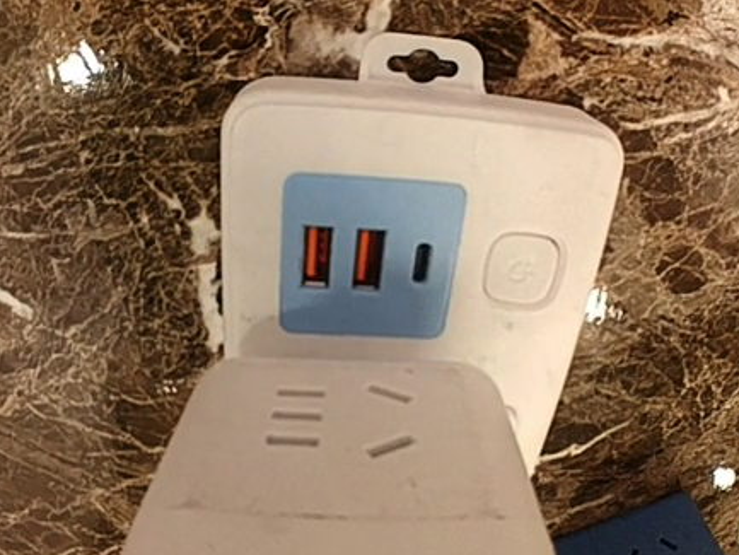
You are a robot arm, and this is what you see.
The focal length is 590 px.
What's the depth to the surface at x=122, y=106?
Approx. 123 mm.

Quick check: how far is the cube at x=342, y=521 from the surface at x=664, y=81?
Approx. 127 mm.

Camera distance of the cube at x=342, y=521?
Approx. 67 mm.

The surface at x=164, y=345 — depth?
Approx. 152 mm.

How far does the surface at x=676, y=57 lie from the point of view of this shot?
Approx. 127 mm.

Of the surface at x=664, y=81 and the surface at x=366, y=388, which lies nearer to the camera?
The surface at x=366, y=388.

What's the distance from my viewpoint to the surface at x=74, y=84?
Approx. 120 mm.

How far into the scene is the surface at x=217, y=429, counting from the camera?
Approx. 83 mm.

